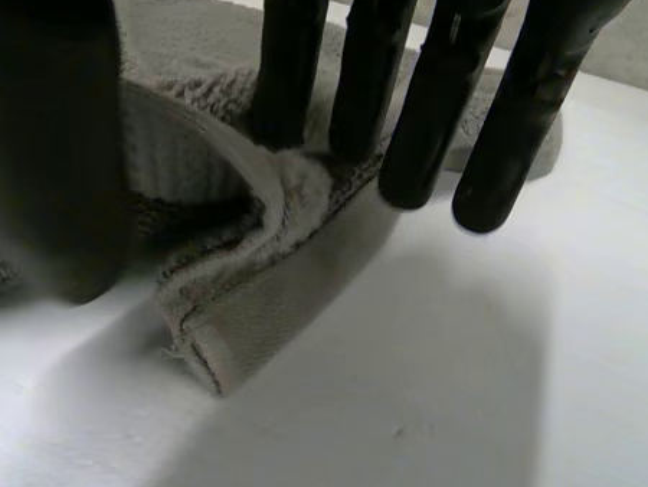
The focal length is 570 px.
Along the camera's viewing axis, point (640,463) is 131 mm out.
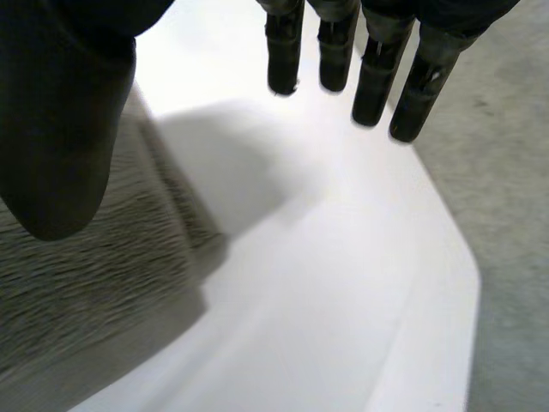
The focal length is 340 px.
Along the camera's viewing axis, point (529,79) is 426 mm out.
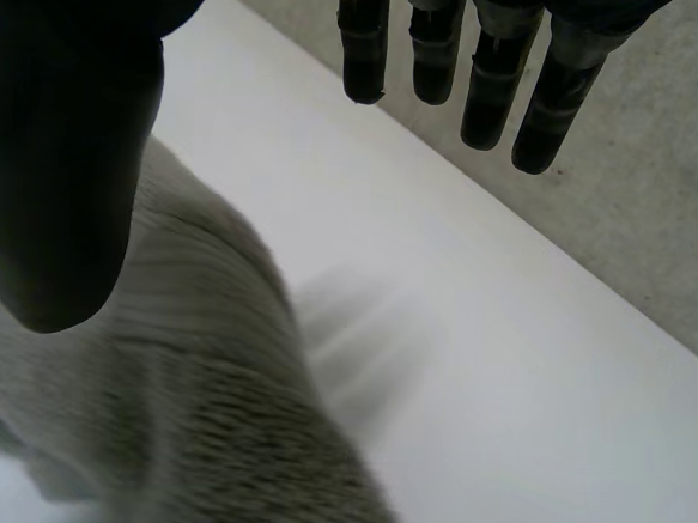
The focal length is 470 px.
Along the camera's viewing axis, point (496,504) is 253 mm out.
